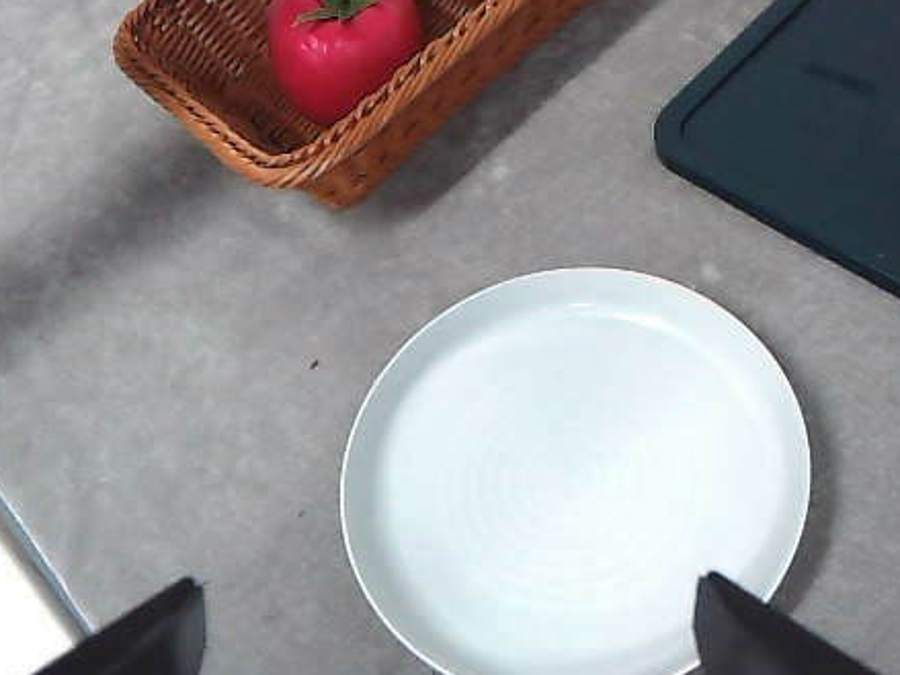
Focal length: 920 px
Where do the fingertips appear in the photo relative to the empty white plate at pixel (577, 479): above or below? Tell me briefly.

The fingertips appear below the empty white plate at pixel (577, 479) in the photo.

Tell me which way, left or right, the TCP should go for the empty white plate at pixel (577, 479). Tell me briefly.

Confirmed: right.

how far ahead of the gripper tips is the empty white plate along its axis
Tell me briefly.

Looks like 231 mm.

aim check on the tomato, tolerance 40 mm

no

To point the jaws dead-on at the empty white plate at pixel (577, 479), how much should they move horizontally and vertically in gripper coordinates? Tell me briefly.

Shift 52 mm to the right and 100 mm down.

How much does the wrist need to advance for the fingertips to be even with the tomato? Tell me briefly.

Around 395 mm to go.

